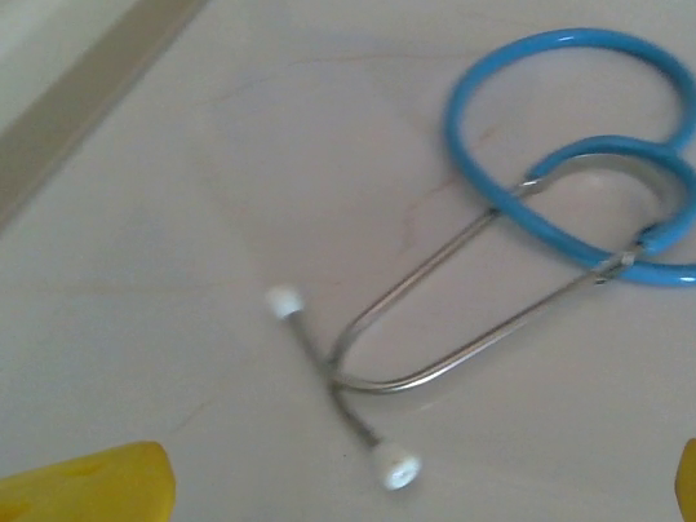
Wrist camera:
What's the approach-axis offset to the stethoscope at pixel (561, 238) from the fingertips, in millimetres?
112

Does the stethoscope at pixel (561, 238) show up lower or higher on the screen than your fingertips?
higher

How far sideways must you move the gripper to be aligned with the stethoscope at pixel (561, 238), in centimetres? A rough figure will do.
right 5

